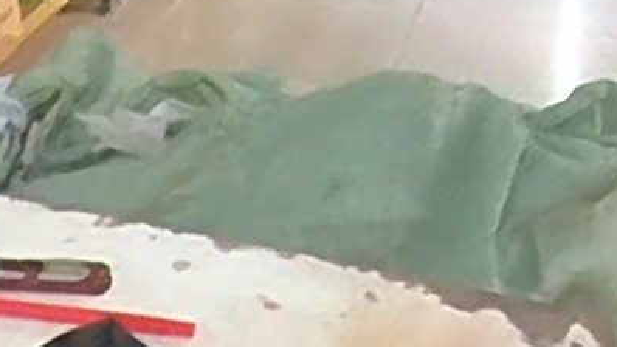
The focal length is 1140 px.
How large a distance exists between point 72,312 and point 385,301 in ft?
0.506

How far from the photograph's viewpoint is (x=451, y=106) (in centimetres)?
75.6

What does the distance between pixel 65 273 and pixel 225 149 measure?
176mm

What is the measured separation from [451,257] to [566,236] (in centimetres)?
8.7

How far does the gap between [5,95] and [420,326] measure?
0.385 m

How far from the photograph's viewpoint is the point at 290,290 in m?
0.585

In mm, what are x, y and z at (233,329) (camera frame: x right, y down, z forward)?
(-36, 76, 559)

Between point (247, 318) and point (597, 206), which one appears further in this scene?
point (597, 206)

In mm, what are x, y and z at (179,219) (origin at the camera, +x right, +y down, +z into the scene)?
(-84, 30, 745)

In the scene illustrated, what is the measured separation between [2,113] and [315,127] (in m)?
0.224

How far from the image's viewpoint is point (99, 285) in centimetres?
58.1

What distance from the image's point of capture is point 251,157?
736 mm

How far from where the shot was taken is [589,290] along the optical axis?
74.4 cm

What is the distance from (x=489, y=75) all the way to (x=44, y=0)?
1.209 metres

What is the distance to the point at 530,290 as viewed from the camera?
0.718m

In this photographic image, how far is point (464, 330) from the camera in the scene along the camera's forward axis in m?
0.565

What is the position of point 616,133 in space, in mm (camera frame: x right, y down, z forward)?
(218, -28, 805)

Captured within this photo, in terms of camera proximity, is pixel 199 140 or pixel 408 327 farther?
pixel 199 140

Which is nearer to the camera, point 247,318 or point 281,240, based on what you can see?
point 247,318

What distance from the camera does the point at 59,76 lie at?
33.24 inches

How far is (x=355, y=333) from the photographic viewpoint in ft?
1.830
